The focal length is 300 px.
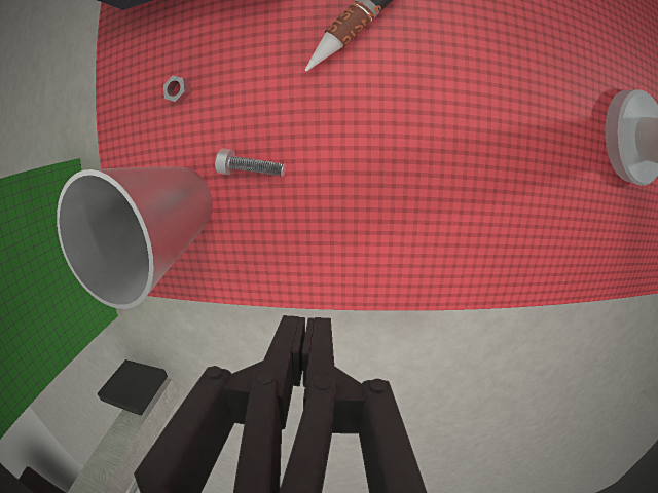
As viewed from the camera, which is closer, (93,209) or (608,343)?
(93,209)

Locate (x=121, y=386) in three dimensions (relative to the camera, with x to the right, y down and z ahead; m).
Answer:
(-1.095, 0.742, 1.203)

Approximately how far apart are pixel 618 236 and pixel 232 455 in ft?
7.479

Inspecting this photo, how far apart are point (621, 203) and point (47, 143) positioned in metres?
1.920

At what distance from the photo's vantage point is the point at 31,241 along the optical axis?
0.750 metres

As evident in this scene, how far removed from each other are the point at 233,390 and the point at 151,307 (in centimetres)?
143.1

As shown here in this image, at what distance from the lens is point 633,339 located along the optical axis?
1089 millimetres

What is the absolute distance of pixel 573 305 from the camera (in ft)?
3.418

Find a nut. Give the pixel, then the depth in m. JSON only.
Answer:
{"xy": [172, 85], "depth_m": 0.191}

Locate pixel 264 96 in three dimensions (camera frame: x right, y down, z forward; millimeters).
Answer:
(-47, -109, 195)

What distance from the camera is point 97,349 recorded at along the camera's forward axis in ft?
4.680

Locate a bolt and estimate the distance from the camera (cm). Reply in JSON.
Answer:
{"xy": [249, 164], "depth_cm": 20.1}

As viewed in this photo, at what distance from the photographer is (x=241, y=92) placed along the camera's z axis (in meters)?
0.195

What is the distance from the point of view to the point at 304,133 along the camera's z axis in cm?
20.4

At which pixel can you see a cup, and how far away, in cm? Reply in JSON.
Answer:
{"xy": [116, 232], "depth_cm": 18.8}

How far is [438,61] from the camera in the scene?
0.575 feet

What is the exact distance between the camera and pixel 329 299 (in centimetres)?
25.1

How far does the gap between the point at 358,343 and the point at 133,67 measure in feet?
3.849

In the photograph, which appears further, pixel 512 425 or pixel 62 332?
pixel 512 425

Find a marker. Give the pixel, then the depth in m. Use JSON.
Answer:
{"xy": [346, 28], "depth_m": 0.159}

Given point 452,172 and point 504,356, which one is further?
point 504,356
